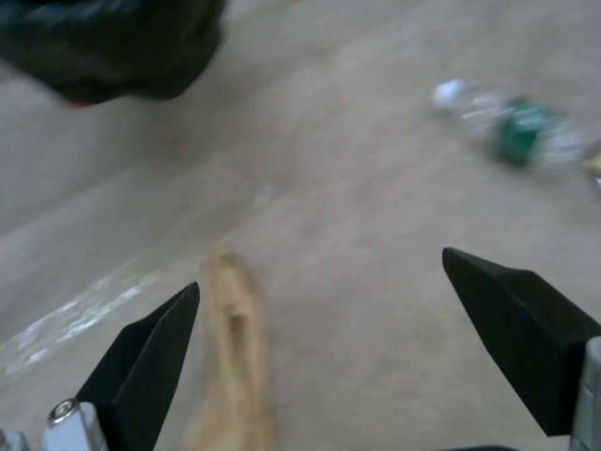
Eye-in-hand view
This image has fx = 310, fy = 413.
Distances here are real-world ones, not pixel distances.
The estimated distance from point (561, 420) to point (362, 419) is 0.24 meters.
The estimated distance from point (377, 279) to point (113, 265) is 0.32 meters.
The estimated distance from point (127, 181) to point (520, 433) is 0.52 meters.
